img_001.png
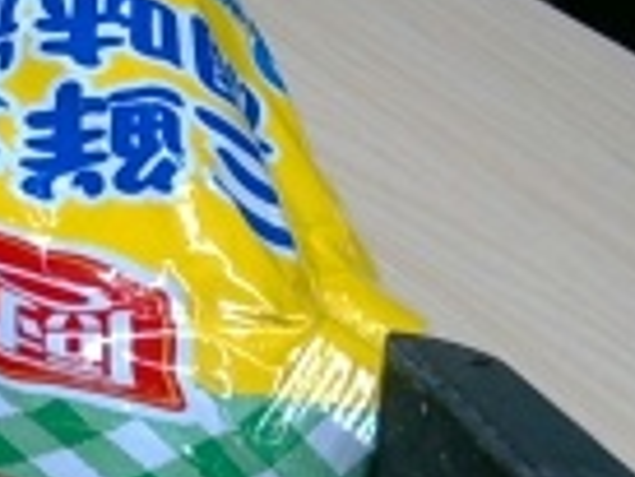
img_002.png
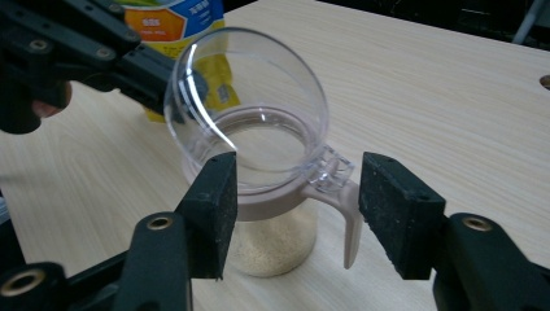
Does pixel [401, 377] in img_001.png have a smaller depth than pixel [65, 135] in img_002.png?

Yes.

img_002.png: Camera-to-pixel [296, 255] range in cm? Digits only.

19.4

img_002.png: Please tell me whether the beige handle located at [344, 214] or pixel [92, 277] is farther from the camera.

beige handle located at [344, 214]

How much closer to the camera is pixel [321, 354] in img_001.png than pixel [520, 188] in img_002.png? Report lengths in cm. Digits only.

13.7

